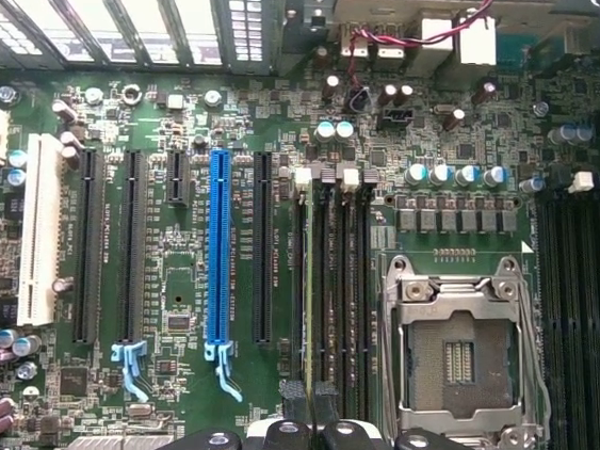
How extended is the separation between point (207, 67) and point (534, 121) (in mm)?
173

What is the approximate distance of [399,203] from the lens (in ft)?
0.703

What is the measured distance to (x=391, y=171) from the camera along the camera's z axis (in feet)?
0.709

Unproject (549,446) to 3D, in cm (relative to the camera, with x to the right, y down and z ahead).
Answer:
(12.2, 10.9, 20.4)

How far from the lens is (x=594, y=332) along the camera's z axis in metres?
0.212

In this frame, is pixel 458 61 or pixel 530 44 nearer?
pixel 458 61

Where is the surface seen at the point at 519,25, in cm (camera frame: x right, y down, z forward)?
(10.7, -9.7, 20.9)

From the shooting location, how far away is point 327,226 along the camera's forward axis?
0.207 m

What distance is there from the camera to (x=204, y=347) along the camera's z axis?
0.646 ft

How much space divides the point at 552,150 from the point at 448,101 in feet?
0.202

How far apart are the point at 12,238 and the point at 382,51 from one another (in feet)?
0.654

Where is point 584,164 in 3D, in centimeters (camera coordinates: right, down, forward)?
(15.1, -3.2, 22.6)

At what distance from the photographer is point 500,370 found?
20.6 cm

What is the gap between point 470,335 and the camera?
0.676 feet

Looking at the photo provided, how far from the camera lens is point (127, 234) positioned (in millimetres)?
196

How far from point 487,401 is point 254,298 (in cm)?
12.4

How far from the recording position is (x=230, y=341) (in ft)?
0.640

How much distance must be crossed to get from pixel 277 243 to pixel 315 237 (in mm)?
19

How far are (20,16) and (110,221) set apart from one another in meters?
0.091

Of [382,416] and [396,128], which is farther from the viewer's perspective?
[396,128]

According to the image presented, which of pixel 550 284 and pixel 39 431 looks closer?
pixel 39 431
